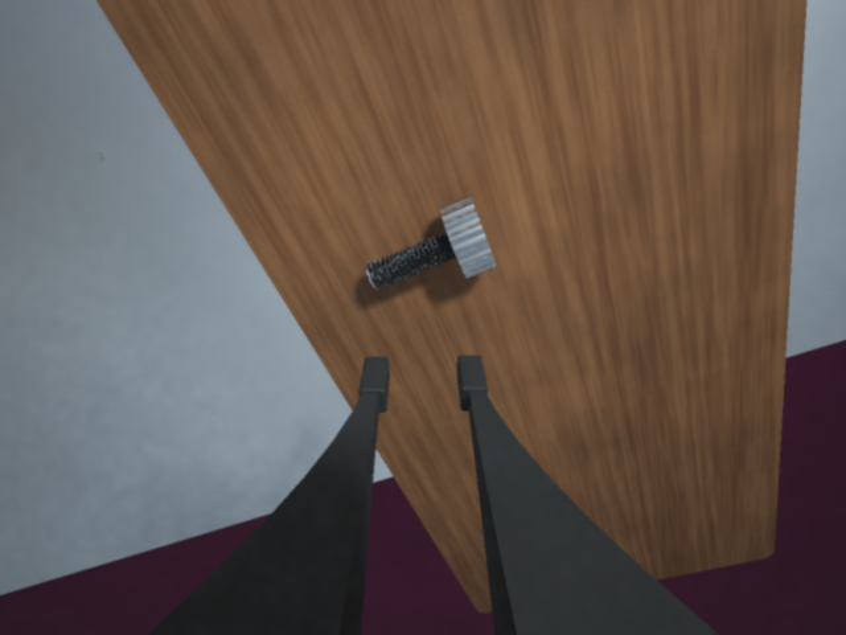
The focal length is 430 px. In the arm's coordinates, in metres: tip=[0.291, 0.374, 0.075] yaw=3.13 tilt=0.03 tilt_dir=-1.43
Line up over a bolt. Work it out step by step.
Bolt: pixel (439, 249)
Spot straight below the gripper: (421, 252)
Gap right in the image ≈ 0.008 m
Gap up in the image ≈ 0.002 m
Image right, in the arm's axes = (cos(yaw), sin(yaw)) = (cos(3.13), sin(3.13)) = (-1.000, 0.012)
Image up, in the arm's axes = (-sin(yaw), cos(yaw)) = (-0.012, -1.000)
Move = gap right × image right + gap up × image up = 0.008 × (-1.000, 0.012) + 0.002 × (-0.012, -1.000) = (-0.008, -0.002) m
Target = tip + move = (0.291, 0.374) + (-0.008, -0.002) = (0.283, 0.372) m
Distance to move = √((-0.008)² + (-0.002)²) = 0.008 m
Lined up before moving (within 0.02 m)? 0.008 < 0.02, so yes
